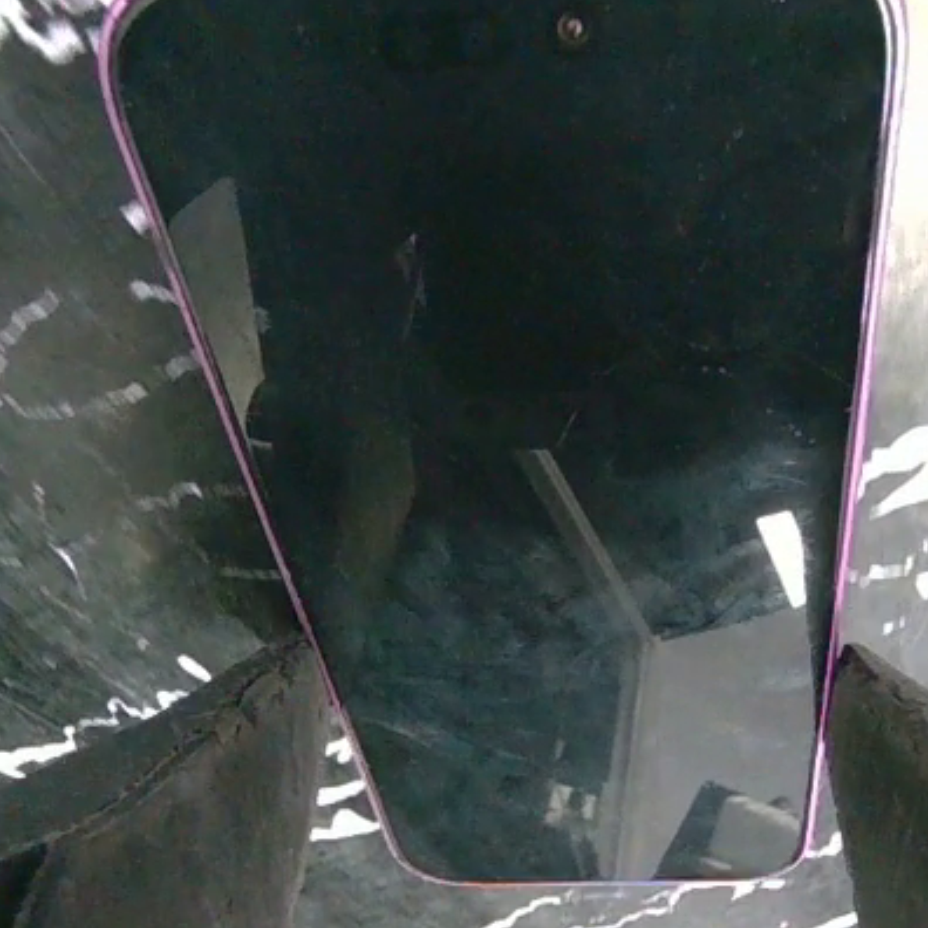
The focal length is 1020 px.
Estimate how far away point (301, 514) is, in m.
0.125
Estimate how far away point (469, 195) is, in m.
0.098
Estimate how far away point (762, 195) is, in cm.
9.9
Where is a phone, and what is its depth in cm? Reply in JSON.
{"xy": [509, 179], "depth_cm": 9.7}
